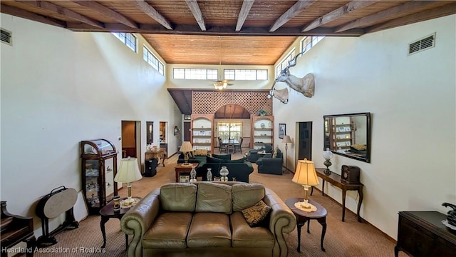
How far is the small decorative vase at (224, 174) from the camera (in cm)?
346.1
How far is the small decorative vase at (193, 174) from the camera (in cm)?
356.2
